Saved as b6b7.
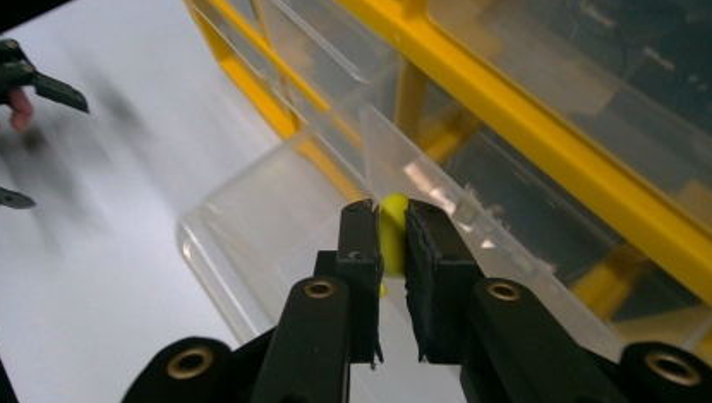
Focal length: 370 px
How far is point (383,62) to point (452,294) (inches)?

3.7

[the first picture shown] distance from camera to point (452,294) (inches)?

2.8

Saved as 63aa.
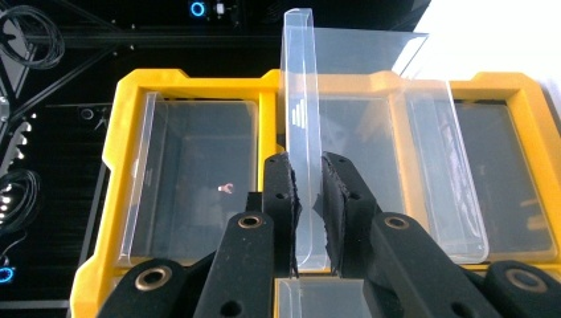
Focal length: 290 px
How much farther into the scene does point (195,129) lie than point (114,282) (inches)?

1.8

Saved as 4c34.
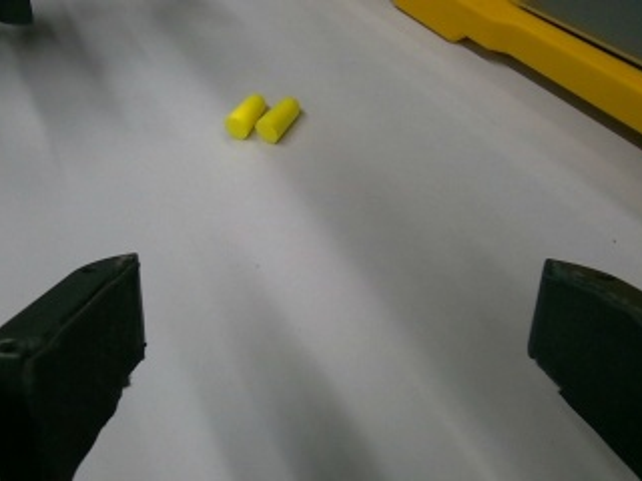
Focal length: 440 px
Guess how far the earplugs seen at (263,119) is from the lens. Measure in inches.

7.9

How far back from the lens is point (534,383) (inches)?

5.5

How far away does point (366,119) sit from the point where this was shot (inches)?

8.3

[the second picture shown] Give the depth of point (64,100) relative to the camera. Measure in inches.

55.7

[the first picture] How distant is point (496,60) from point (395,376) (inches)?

9.3

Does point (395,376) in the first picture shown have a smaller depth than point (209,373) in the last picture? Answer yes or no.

no

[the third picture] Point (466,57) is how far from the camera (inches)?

9.1

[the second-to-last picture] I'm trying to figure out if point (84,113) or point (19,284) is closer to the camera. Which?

point (19,284)

